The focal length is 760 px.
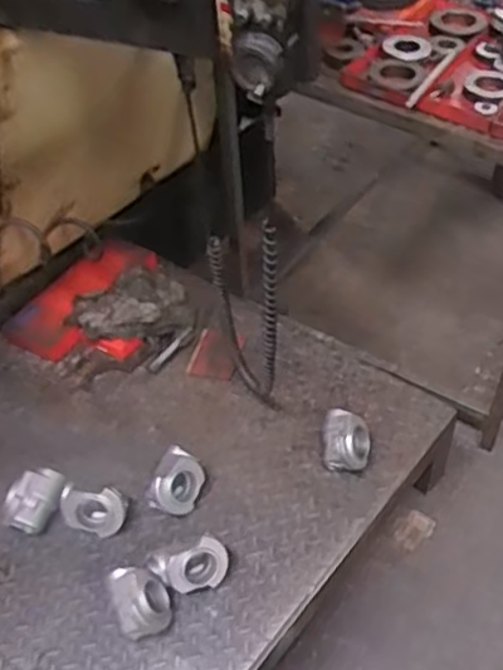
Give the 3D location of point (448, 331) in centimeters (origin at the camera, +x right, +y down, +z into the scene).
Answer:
(50.5, -0.9, 191.5)

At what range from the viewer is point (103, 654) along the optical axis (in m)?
1.341

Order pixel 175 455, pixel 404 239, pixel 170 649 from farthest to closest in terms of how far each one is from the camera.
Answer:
pixel 404 239
pixel 175 455
pixel 170 649

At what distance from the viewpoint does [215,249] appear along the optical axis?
5.884 ft

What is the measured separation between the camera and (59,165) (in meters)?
1.589

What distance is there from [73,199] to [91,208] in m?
0.042

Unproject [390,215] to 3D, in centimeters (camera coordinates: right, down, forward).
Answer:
(41.1, -34.5, 225.4)

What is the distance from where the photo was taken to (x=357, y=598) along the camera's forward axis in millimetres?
1613

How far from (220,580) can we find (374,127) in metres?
1.530

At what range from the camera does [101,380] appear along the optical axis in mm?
1722

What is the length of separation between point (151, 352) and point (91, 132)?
464 mm

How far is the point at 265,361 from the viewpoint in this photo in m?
1.688

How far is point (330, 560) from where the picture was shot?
4.561 feet

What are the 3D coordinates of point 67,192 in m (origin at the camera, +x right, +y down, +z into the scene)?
(-0.364, -0.278, 1.645)

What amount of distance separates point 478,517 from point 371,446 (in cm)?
36.6

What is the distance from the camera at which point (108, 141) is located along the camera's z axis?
1.624 meters

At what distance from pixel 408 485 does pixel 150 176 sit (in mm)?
884

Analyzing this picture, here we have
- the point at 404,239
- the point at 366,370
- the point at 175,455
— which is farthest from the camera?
the point at 404,239

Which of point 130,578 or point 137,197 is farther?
point 137,197

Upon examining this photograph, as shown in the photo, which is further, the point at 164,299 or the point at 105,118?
the point at 164,299

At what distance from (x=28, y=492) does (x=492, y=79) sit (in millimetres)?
1154

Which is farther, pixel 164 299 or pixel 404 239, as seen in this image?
pixel 404 239

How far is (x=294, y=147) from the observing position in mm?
2331
